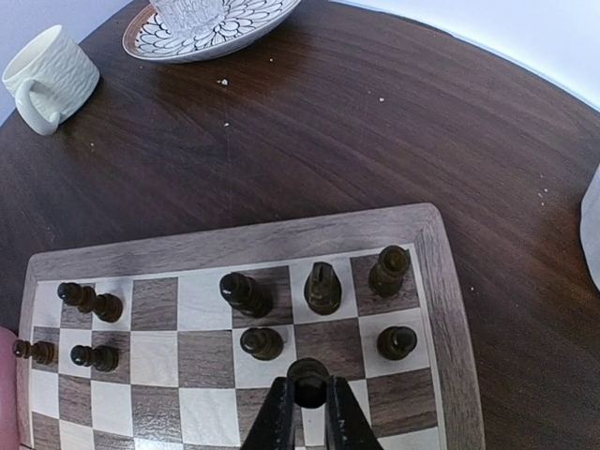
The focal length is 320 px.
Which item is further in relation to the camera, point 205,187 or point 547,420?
point 205,187

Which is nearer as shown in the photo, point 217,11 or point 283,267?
point 283,267

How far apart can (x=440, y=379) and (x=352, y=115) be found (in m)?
0.185

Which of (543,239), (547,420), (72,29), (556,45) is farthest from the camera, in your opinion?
(72,29)

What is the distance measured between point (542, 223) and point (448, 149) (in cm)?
8.5

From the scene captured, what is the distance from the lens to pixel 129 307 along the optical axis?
0.157 meters

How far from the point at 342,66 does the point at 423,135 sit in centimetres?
9.9

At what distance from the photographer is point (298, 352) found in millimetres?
140

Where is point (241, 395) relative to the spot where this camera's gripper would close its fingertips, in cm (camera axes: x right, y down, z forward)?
(-3.1, 2.7, 4.1)

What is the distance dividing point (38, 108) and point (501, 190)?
0.421m

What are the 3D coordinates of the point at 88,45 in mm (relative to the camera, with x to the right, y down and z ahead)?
(-335, -274, 360)

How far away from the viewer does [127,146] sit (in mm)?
243

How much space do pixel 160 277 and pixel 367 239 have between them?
0.375ft

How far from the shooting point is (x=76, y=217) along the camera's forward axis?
21.9 cm

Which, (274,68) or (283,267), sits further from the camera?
(274,68)

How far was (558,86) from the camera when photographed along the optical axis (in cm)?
22.9

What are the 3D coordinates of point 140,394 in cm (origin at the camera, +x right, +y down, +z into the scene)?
(-8.7, 9.1, 13.6)

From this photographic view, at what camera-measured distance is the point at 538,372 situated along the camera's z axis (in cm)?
13.8

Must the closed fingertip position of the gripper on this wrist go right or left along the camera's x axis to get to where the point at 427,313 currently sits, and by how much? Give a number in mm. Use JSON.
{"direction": "right", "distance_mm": 57}

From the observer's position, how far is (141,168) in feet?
0.755

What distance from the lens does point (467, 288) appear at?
0.166 m

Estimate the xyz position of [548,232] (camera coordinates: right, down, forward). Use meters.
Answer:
(0.166, 0.006, 0.172)

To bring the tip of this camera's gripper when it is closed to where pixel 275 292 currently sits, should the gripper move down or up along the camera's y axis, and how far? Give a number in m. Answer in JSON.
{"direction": "up", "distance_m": 0.020}

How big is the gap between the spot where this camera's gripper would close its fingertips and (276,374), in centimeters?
4.9

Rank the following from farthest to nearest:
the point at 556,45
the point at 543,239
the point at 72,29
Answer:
1. the point at 72,29
2. the point at 556,45
3. the point at 543,239

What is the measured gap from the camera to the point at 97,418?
0.425 feet

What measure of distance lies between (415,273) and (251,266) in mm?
83
